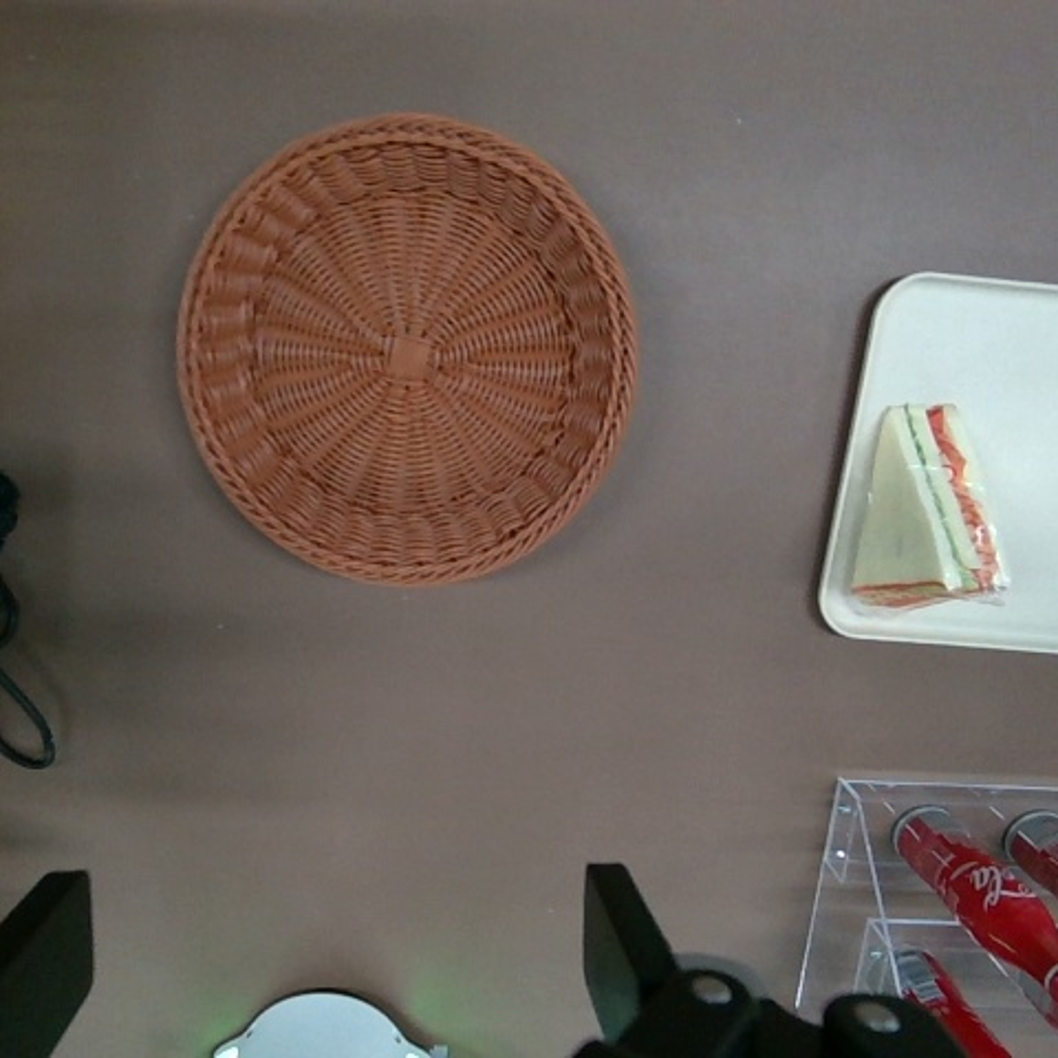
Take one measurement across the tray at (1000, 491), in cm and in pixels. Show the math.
True size ~ 26.9 cm
Endpoints: (988, 647), (1018, 282)
Apparent size = sqrt((1018 - 988)**2 + (647 - 282)**2) = 366 px
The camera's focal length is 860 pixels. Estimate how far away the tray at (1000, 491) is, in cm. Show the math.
Distance = focal length * true size / apparent size = 860 * 26.9 / 366 = 63.2 cm
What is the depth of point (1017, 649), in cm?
65.4
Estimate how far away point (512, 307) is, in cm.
57.8
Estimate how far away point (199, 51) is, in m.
0.550
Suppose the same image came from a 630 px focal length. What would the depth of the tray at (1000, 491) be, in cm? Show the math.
Distance = focal length * true size / apparent size = 630 * 26.9 / 366 = 46.3 cm
